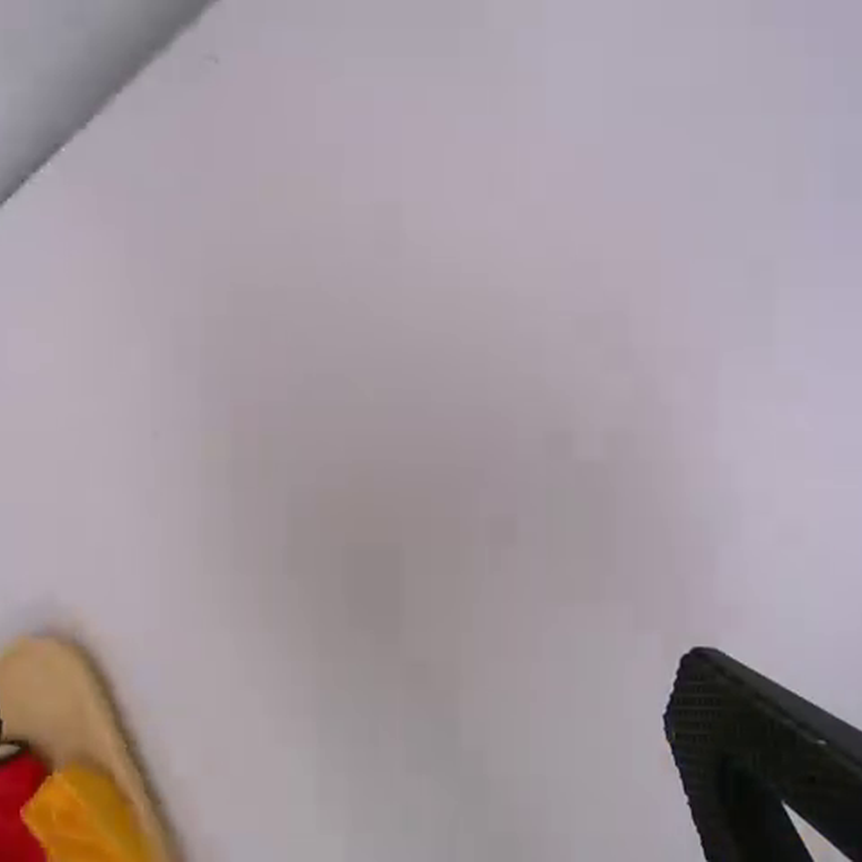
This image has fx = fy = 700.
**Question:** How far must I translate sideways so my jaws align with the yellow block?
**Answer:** Taken left-right from the claw, the yellow block is located 0.111m to the left.

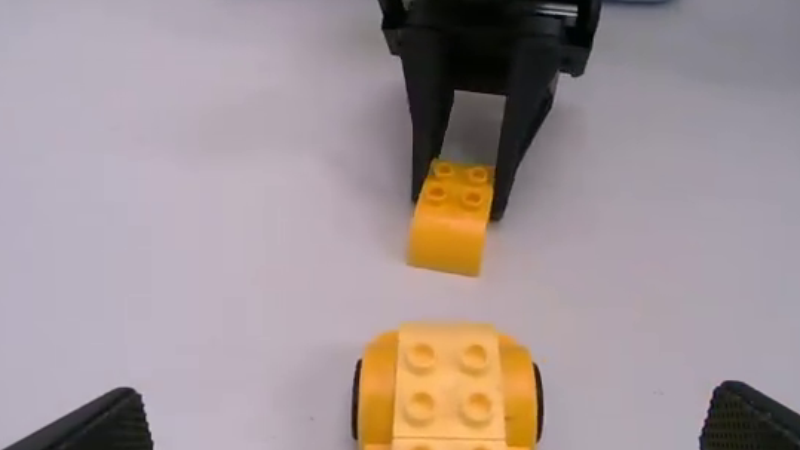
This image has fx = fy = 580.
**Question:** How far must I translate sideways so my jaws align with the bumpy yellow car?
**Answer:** Taken left-right from the claw, the bumpy yellow car is located 0.006m to the right.

